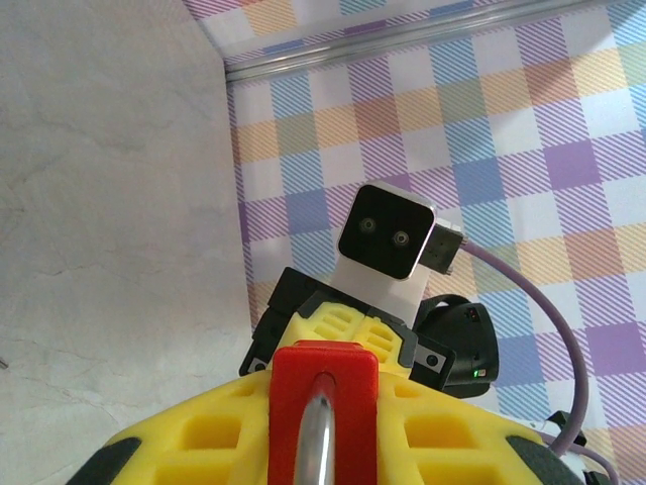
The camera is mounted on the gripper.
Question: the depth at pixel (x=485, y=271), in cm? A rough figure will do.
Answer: Approx. 77 cm.

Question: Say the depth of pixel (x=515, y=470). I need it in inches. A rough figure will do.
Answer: Approx. 2 in.

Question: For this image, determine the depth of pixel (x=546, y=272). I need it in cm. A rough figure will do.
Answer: Approx. 75 cm.

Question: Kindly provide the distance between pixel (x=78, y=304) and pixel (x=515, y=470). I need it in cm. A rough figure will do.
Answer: Approx. 35 cm.

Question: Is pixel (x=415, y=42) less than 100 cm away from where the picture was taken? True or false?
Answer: True.

